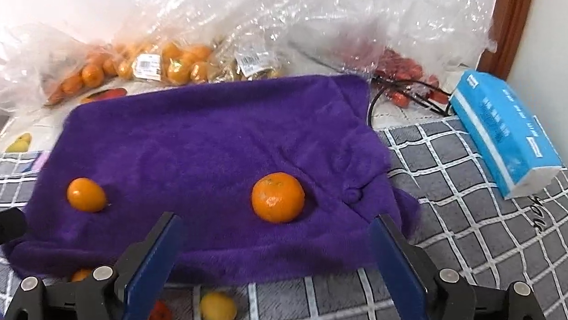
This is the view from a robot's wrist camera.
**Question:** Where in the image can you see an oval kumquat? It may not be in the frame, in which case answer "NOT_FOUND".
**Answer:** column 86, row 194

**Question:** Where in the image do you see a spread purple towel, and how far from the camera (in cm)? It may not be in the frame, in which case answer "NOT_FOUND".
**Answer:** column 216, row 133, 30 centimeters

